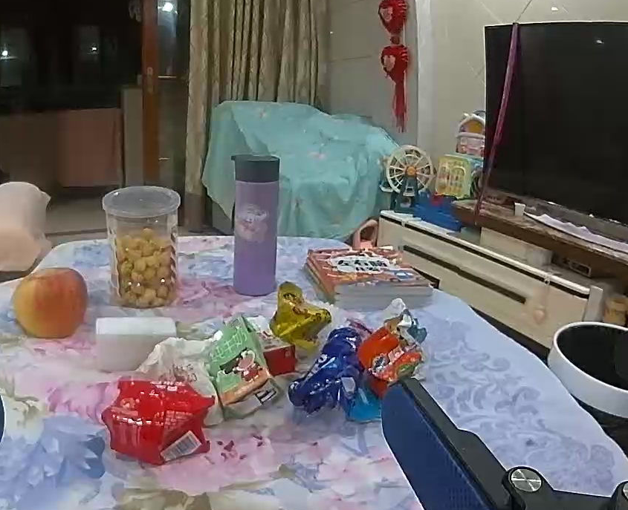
(1) Depth reading at the purple flask at <253, 223>?
(A) 623 mm
(B) 1194 mm
Solution: A
(2) Let me know whether the white block at <135, 341> is farther from the camera than 700 mm.
(A) Yes
(B) No
Solution: B
(3) How far into the scene is the red wrapper at <154, 420>, counting from the camera?
(A) 43 mm
(B) 155 mm
(C) 295 mm
(D) 81 mm
Solution: C
(4) Relative to the camera, is the apple at <48, 299> farther off than point <264, 182>?
(A) Yes
(B) No
Solution: B
(5) Report the depth value at point <13, 163>.
(A) 3094 mm
(B) 6399 mm
Solution: A
